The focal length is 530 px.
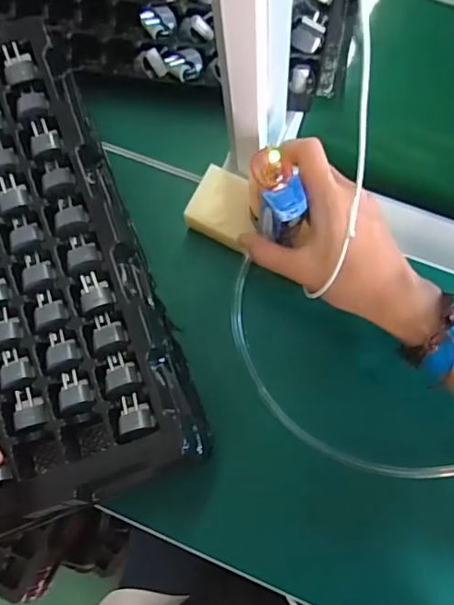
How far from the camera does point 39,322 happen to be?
15.33 inches

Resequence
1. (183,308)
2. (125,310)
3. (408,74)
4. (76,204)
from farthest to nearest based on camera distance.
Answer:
1. (408,74)
2. (183,308)
3. (76,204)
4. (125,310)

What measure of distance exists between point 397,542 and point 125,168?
39.8cm

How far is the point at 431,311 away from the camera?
1.216ft

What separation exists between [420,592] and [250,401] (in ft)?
0.658

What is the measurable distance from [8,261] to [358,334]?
0.910 feet

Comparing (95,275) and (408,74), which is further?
(408,74)

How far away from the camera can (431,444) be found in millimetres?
417

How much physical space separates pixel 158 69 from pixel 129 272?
7.78 inches

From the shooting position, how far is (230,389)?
0.438m

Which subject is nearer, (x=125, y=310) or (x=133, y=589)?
(x=125, y=310)

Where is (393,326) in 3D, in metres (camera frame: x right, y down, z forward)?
(0.113, 0.018, 0.366)

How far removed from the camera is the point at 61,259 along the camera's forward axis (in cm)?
39.7

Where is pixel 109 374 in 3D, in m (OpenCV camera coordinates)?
(-0.084, 0.053, 0.374)

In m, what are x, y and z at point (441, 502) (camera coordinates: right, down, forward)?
(0.170, 0.159, 0.405)

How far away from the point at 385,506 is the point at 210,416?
0.160 m

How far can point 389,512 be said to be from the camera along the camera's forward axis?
410mm

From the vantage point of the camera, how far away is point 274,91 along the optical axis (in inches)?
16.01

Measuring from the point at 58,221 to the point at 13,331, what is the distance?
89 millimetres

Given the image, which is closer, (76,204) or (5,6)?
(76,204)

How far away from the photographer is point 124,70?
1.686ft

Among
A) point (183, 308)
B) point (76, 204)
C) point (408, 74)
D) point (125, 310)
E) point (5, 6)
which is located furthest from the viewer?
point (408, 74)

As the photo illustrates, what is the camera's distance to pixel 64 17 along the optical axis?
0.537 meters
